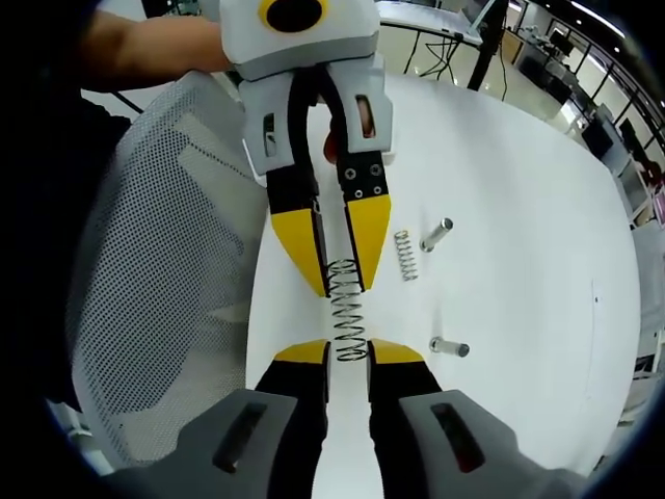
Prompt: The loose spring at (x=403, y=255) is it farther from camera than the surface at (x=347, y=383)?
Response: yes

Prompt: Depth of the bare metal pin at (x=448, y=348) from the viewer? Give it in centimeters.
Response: 15.8

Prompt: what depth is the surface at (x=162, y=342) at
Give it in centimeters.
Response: 15.0

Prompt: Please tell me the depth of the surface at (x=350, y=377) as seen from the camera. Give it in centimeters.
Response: 18.6

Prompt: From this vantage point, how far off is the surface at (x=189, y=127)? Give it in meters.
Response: 0.165

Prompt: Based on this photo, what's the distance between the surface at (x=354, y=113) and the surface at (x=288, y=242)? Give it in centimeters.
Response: 7.5

